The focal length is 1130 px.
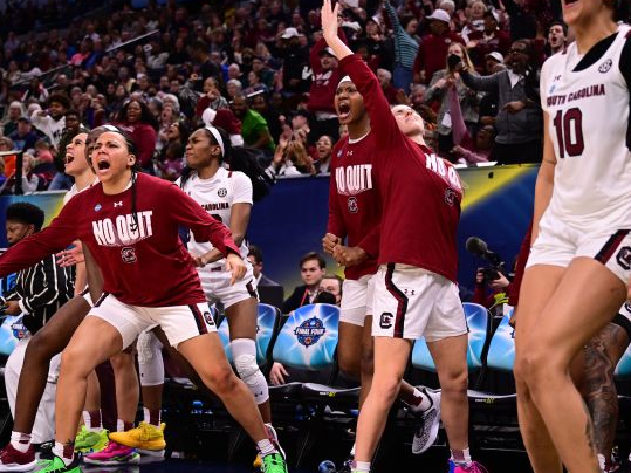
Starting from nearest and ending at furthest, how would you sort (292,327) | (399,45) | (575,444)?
(575,444)
(292,327)
(399,45)

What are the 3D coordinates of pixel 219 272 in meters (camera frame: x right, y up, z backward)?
(-0.60, -0.22, -7.06)

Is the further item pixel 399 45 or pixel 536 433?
pixel 399 45

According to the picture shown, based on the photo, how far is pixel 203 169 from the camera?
7371 mm

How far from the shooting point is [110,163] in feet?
19.4

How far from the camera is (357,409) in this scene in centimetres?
672

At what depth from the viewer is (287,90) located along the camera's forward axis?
13.9 metres

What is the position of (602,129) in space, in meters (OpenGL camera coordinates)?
(0.96, 0.36, -3.76)

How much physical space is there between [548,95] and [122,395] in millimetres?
4140

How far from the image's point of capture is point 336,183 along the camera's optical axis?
19.3 feet

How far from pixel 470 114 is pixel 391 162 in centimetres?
480

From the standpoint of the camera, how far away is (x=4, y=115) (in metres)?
19.7

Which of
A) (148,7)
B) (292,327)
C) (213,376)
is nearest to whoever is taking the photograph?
(213,376)

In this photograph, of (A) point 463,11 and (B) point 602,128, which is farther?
(A) point 463,11

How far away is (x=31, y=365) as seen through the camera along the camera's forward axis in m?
6.38

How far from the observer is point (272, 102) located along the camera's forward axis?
1334cm

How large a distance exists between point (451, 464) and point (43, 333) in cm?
243

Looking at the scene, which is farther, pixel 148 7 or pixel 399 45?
pixel 148 7

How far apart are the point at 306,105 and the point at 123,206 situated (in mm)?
6993

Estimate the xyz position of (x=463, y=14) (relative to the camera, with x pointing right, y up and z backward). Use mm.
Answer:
(1739, 2615, -13305)

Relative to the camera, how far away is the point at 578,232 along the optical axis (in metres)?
3.81

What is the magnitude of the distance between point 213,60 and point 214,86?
165 inches

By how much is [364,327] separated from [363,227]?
51cm
